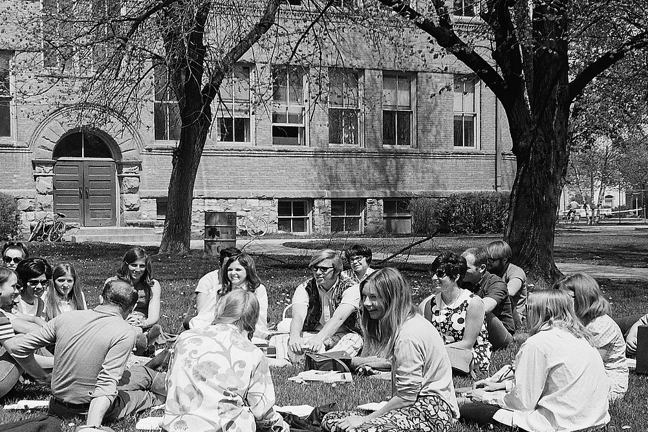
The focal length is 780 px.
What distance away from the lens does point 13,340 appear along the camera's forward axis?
230 inches

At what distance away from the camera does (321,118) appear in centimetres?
2790

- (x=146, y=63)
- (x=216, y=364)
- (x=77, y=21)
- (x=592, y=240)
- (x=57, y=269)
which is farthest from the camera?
(x=592, y=240)

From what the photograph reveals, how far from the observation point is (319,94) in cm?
1548

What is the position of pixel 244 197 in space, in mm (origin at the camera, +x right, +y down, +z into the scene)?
(-2708, -613, 26701)

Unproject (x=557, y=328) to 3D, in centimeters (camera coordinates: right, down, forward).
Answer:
(155, 75, 515)

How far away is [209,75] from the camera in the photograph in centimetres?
1581

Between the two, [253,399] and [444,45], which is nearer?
[253,399]

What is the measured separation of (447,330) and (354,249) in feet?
4.96

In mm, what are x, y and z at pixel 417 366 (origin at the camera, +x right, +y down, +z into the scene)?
(590, 951, 4923)

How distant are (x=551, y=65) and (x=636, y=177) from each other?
53.2 metres

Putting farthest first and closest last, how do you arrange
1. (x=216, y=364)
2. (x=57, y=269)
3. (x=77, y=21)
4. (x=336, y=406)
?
1. (x=77, y=21)
2. (x=57, y=269)
3. (x=336, y=406)
4. (x=216, y=364)

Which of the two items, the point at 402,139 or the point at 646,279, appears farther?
the point at 402,139

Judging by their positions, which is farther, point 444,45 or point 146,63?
point 146,63

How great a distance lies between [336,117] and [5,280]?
2295 centimetres

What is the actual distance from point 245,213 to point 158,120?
13.8 ft

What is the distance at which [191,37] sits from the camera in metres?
15.0

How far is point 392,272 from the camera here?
16.4ft

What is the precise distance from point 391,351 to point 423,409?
0.42 metres

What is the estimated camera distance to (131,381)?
6.27 metres

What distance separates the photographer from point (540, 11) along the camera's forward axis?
12.8 m

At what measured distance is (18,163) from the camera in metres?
24.2

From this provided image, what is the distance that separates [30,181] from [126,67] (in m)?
12.1
